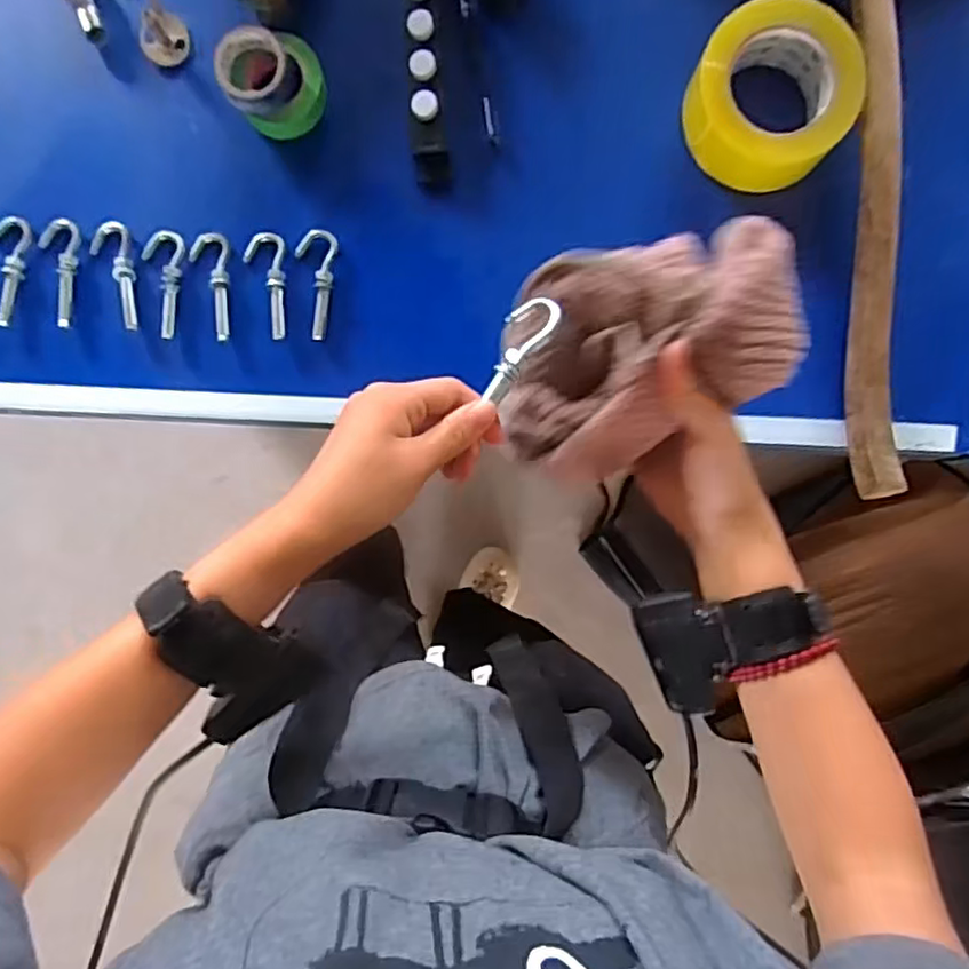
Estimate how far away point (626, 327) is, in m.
0.355
